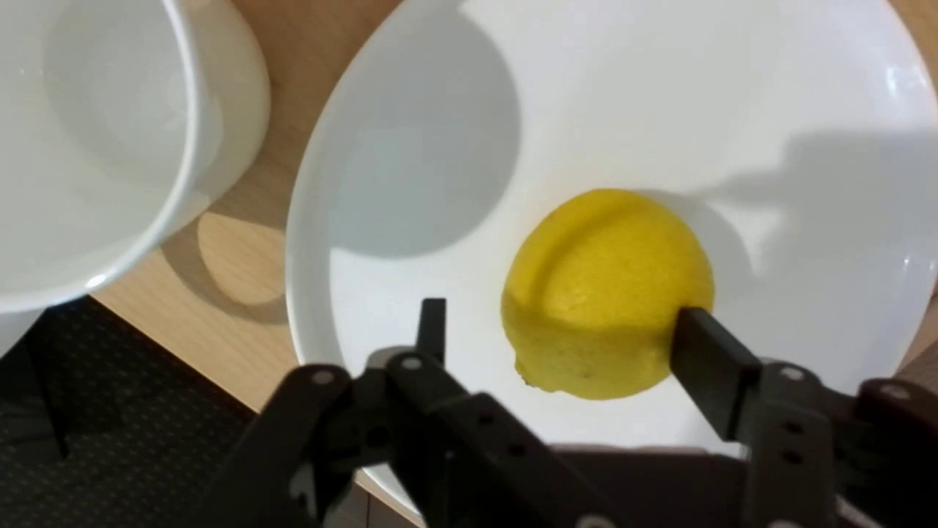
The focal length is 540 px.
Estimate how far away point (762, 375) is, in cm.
12.2
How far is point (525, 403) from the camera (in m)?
0.235
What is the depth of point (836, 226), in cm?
22.2
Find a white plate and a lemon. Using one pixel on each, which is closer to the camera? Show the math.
White plate: pixel (732, 81), depth ≈ 20.3 cm
Lemon: pixel (609, 279), depth ≈ 17.2 cm
Compare the depths: 17.2 < 20.3
Closer to the camera: lemon
